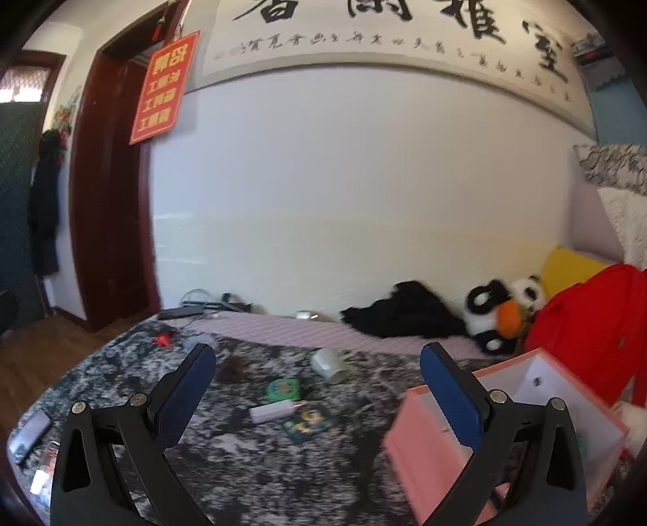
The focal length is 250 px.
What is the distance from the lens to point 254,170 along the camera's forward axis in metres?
0.76

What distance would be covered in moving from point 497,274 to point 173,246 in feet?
4.03

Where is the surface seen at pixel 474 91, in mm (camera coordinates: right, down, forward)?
(532, -619, 543)

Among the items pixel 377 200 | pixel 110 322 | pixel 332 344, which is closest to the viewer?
pixel 332 344

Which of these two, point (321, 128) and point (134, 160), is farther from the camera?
point (134, 160)

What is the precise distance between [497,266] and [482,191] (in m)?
0.26

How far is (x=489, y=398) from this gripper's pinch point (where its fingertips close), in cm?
8.8

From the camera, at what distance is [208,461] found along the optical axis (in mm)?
269

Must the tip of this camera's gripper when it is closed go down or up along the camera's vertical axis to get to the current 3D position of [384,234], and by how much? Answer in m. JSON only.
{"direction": "up", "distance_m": 0.160}

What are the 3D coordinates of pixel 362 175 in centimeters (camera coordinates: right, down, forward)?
(13.6, -29.9, 70.6)

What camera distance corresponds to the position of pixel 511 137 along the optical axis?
56.0 centimetres

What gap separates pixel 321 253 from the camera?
0.79 meters

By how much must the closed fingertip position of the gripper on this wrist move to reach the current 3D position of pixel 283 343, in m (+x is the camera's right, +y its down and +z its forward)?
(-0.090, 0.141, 0.491)

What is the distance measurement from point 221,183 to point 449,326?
0.88 m

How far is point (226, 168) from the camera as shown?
774 mm

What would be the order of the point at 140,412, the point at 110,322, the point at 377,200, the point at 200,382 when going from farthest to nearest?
1. the point at 110,322
2. the point at 377,200
3. the point at 200,382
4. the point at 140,412

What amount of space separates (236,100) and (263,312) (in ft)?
2.57

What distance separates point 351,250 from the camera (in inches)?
30.34

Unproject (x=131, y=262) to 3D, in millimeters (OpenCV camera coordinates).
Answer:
(-969, -62, 1031)

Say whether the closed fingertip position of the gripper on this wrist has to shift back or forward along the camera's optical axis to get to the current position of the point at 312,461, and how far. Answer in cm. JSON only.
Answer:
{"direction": "forward", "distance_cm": 16.5}

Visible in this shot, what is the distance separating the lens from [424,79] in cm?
57.2

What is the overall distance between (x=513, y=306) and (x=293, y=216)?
0.71 metres

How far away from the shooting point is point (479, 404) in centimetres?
6.4

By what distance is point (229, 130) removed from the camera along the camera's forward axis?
736 millimetres

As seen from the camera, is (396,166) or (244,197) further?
(244,197)

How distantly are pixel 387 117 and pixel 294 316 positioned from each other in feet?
2.38

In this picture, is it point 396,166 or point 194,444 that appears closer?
point 194,444
